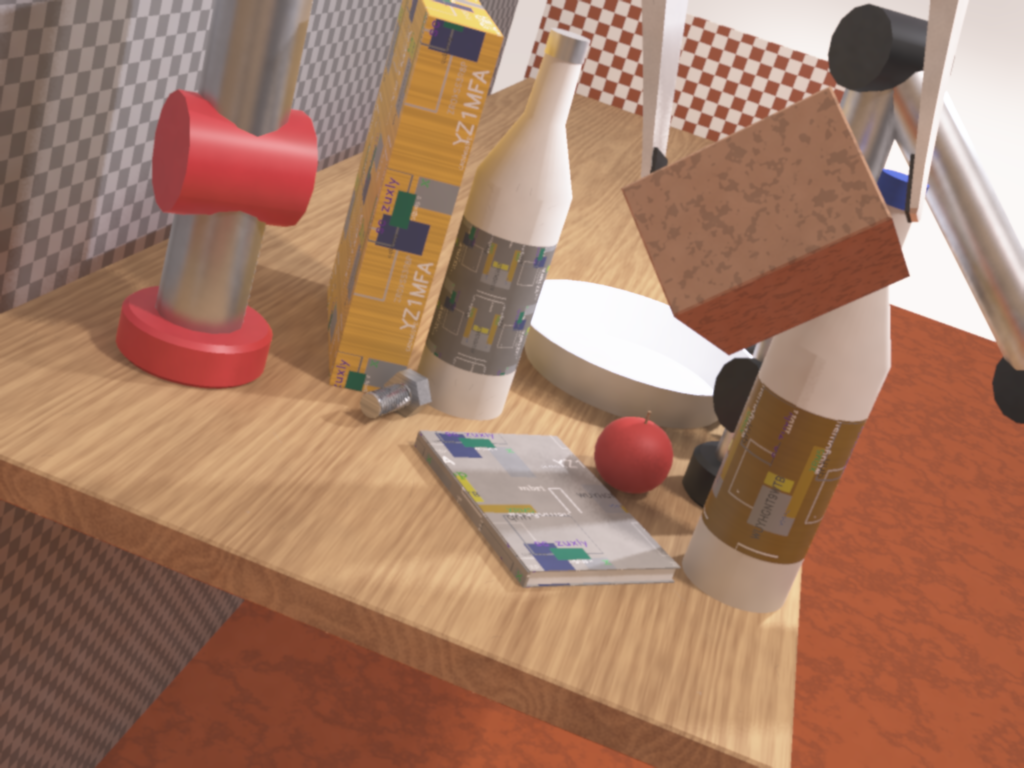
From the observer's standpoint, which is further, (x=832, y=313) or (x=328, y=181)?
(x=328, y=181)

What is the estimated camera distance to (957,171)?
899 millimetres

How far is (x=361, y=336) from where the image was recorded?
0.991 m

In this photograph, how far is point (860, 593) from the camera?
2.934m

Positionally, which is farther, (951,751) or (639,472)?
(951,751)

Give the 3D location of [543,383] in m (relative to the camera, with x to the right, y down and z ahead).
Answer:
(0.028, 0.000, 1.140)

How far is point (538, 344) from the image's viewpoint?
44.61 inches

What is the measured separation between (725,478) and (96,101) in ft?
2.085

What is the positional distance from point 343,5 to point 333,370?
30.43 inches

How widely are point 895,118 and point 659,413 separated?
1.078 ft

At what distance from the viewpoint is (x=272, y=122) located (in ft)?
2.924

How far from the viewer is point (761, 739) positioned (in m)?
0.746

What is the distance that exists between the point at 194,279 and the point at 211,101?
0.414 ft

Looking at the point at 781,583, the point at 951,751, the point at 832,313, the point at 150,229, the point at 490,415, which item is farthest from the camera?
the point at 951,751

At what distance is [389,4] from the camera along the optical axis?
70.49 inches

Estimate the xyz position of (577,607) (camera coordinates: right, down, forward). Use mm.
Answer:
(41, 141, 817)

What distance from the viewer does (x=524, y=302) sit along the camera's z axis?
99.5 centimetres
